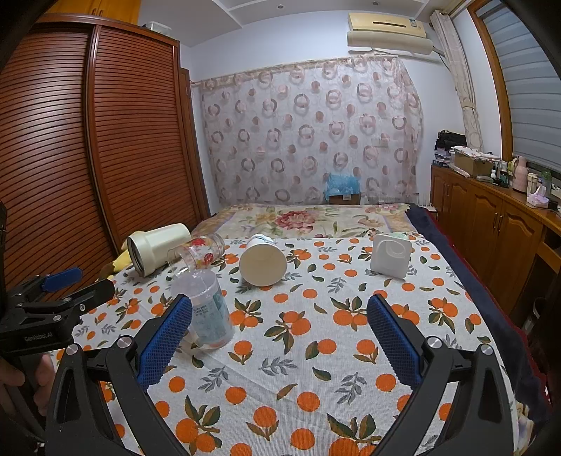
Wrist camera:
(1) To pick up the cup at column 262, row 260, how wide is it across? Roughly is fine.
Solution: 70mm
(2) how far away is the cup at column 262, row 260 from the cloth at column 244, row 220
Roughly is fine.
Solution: 1080mm
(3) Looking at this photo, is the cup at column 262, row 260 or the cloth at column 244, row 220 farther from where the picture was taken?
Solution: the cloth
